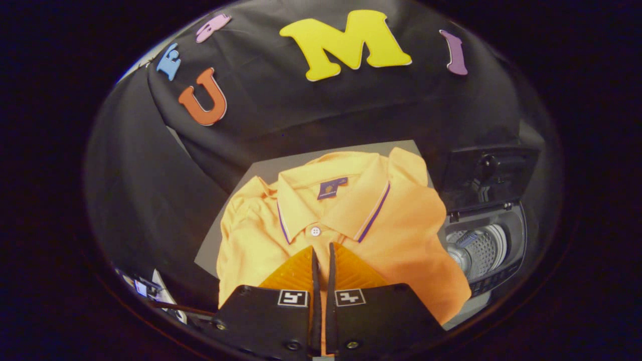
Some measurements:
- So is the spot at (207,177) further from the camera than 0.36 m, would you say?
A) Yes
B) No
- A)
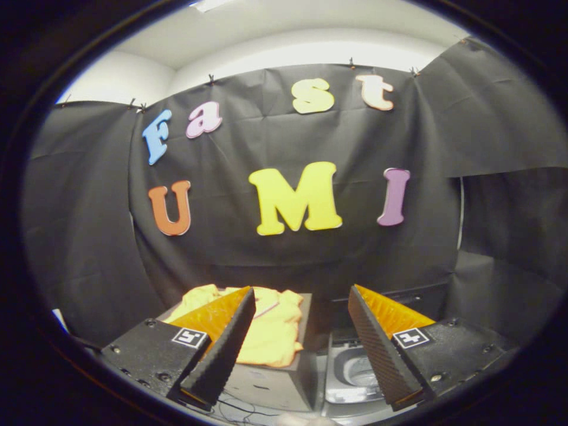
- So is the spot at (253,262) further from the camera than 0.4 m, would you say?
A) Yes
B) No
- A)
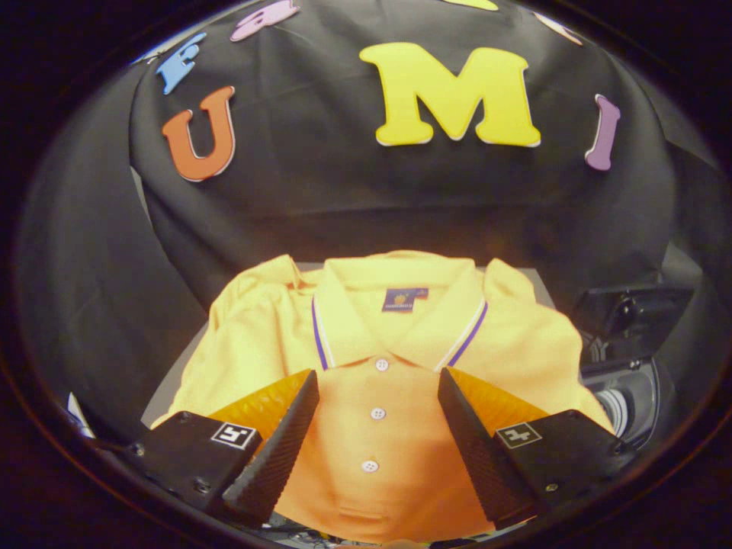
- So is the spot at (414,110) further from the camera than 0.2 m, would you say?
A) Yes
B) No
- A)
